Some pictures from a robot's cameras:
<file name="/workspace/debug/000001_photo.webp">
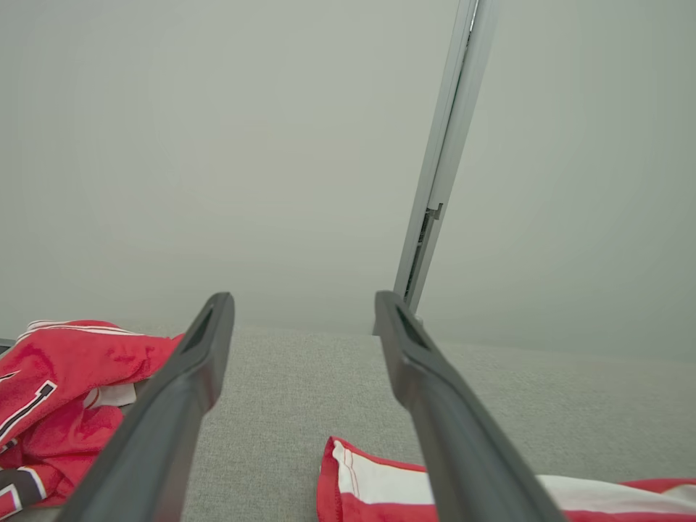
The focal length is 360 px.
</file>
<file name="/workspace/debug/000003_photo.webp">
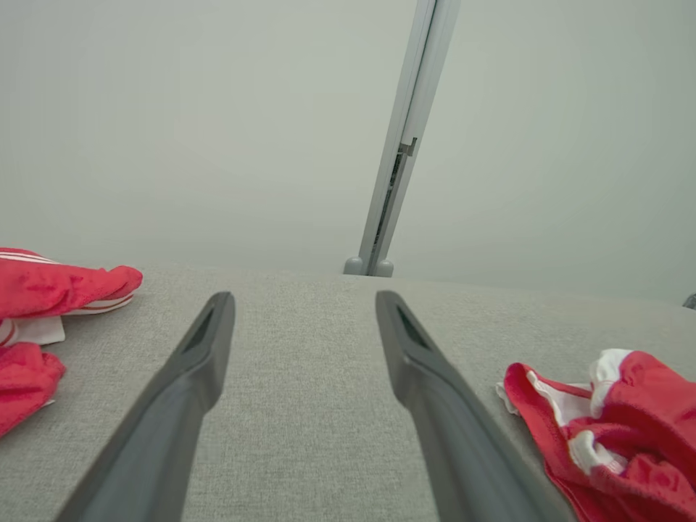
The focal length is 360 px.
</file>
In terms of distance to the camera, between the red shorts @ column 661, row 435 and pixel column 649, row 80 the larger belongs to pixel column 649, row 80.
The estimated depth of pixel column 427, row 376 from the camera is 0.076m.
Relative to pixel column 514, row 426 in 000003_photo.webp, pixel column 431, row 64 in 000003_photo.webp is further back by 0.395m.
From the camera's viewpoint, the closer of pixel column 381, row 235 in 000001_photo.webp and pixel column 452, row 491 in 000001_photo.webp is pixel column 452, row 491 in 000001_photo.webp.
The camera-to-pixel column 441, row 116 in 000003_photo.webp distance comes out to 0.690m.
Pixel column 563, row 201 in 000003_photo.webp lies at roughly 0.827m from the camera.
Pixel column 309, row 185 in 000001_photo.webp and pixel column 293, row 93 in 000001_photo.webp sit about 0.164m from each other.
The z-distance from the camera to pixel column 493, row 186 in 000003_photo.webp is 0.776m.
